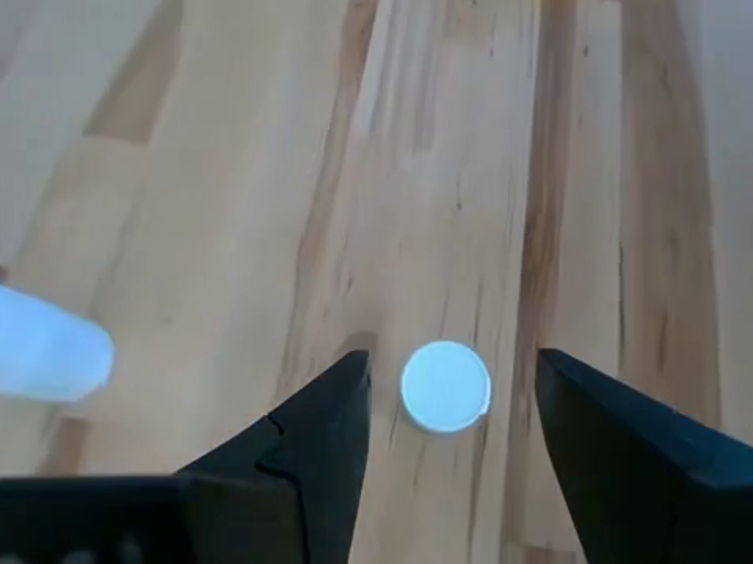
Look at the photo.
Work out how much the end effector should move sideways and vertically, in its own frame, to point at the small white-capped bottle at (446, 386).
Left 0.1 cm / down 2.4 cm.
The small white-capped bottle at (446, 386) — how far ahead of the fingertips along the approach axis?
3.2 cm.
